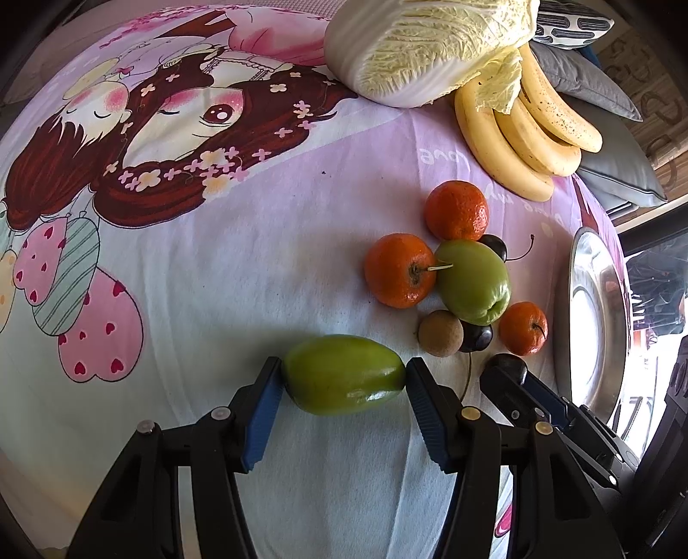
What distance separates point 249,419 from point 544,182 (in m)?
0.299

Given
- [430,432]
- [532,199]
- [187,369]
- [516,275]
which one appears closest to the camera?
[430,432]

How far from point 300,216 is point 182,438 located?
11.3 cm

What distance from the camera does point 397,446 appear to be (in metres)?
0.121

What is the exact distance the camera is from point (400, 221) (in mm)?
147

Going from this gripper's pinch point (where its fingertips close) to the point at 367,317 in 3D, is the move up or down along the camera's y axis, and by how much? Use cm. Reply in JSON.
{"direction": "up", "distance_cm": 2.4}

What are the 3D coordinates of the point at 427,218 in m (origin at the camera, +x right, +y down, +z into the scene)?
(0.050, -0.045, 0.145)

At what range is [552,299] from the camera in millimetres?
181

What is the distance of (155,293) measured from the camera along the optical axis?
0.337ft

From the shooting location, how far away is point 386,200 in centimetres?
14.6

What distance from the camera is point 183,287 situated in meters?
0.108

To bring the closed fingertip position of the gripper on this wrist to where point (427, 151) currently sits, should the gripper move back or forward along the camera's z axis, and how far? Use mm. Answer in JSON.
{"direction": "forward", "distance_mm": 33}

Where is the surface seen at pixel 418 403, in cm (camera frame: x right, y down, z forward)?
(3.0, 4.3, 9.7)

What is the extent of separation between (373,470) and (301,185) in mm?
157

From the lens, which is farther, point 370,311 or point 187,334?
point 370,311

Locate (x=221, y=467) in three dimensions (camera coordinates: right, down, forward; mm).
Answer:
(-32, 45, 53)

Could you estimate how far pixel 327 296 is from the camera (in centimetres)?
12.7

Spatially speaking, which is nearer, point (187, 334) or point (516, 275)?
point (187, 334)

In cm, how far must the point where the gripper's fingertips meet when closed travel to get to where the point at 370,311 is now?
3.0

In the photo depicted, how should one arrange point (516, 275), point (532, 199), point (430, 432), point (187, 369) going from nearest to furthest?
point (430, 432), point (187, 369), point (516, 275), point (532, 199)

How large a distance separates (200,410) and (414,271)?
116 millimetres

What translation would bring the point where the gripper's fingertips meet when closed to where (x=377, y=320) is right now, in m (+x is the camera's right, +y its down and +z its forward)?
(0.018, -0.022, 0.001)

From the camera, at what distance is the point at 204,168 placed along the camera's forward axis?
0.121 meters

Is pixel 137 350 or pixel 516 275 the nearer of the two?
pixel 137 350

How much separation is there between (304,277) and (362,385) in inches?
2.25

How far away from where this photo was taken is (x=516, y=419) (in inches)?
4.11

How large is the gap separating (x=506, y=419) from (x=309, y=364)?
148 millimetres
